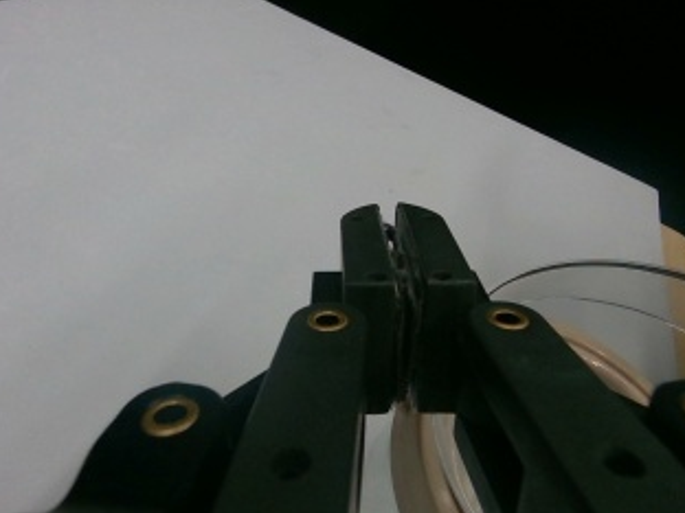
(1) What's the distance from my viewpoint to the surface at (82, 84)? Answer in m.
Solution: 0.298 metres.
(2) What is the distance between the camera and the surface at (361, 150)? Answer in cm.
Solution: 34.1 centimetres.
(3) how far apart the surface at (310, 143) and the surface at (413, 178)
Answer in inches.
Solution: 3.0 inches.
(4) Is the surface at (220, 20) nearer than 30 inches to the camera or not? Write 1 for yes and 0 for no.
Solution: 1
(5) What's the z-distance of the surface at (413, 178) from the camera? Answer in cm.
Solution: 33.6 centimetres.
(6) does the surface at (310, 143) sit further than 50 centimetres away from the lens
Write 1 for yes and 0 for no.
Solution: 0
